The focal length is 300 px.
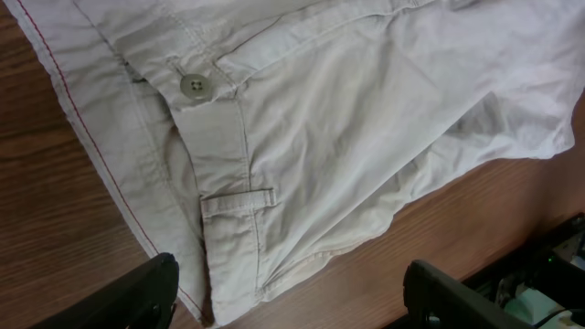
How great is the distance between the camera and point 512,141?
0.336 m

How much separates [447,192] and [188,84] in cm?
31.0

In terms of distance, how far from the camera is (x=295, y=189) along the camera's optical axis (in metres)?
0.250

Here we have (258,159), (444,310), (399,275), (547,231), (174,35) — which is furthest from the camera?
(547,231)

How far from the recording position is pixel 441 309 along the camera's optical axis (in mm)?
73

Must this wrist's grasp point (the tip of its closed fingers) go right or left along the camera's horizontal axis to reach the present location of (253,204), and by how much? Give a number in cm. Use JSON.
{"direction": "left", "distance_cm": 3.0}

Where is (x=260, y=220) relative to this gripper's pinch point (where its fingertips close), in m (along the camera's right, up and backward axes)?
(-0.026, -0.011, -0.145)

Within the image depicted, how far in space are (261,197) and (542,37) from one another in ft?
1.136

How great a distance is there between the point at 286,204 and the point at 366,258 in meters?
0.147

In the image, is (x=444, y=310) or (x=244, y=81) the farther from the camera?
(x=244, y=81)

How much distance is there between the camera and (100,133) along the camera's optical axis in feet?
0.615

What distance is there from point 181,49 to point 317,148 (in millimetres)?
126

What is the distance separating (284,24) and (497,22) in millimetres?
224

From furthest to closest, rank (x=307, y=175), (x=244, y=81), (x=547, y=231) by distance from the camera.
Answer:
1. (x=547, y=231)
2. (x=307, y=175)
3. (x=244, y=81)

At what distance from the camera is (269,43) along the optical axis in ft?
0.672

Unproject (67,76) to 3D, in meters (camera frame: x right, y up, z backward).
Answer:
(-0.131, 0.052, -0.171)

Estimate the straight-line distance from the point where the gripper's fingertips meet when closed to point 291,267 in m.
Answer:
0.188

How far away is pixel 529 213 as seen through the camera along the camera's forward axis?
0.454 metres

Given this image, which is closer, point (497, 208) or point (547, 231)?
point (497, 208)

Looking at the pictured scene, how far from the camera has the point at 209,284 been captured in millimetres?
251

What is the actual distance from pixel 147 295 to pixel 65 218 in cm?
16.8

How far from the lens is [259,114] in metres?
0.221

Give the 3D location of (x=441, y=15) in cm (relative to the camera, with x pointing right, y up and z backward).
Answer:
(12.9, 13.1, -25.6)

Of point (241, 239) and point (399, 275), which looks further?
point (399, 275)

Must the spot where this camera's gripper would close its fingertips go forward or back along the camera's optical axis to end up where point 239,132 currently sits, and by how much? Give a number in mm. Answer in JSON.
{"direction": "forward", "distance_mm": 123}

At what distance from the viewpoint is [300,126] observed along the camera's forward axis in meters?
0.239

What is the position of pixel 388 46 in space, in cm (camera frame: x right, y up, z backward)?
(7.9, 10.0, -24.8)
